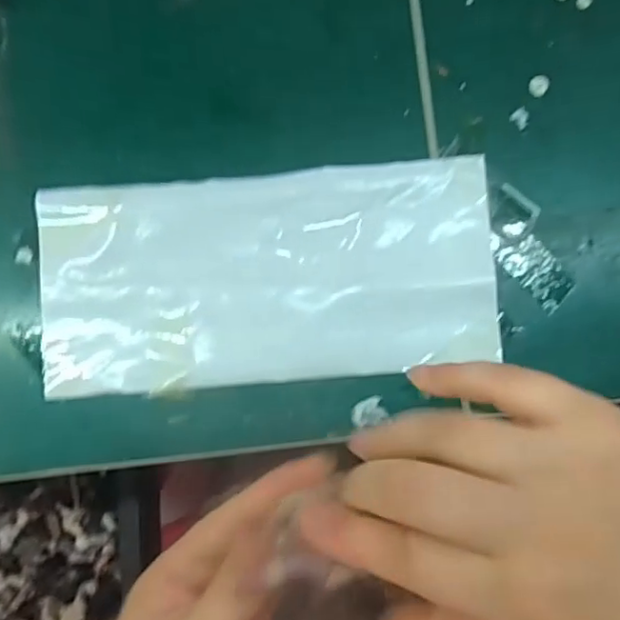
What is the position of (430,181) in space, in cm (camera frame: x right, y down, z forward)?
(5.9, -6.1, 28.6)

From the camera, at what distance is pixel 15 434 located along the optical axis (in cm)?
30.5

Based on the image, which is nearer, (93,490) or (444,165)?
(444,165)

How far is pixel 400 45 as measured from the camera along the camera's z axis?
29.8 centimetres

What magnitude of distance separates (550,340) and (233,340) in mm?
149

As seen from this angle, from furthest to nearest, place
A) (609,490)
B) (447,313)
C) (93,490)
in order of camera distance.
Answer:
(93,490), (447,313), (609,490)

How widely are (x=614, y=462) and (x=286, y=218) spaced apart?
18.0 cm

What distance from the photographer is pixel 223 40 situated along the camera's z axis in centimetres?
30.9

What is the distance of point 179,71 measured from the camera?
311 mm

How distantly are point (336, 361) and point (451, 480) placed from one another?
12.0 cm

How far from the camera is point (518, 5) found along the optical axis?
290mm

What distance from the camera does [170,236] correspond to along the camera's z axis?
29.8cm

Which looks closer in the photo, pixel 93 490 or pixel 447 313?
pixel 447 313

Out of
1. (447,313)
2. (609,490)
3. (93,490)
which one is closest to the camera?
(609,490)

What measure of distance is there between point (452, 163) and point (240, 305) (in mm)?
122

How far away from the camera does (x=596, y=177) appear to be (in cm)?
27.6

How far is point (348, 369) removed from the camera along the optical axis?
0.286 m

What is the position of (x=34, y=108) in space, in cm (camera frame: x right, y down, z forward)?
(-13.1, -9.8, 32.1)

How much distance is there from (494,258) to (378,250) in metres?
0.055

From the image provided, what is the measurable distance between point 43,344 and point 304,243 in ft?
0.440

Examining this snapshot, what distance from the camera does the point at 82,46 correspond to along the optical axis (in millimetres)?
321

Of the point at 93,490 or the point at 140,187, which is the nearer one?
the point at 140,187

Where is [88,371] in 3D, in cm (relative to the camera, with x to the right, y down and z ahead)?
(-10.2, 3.0, 30.0)
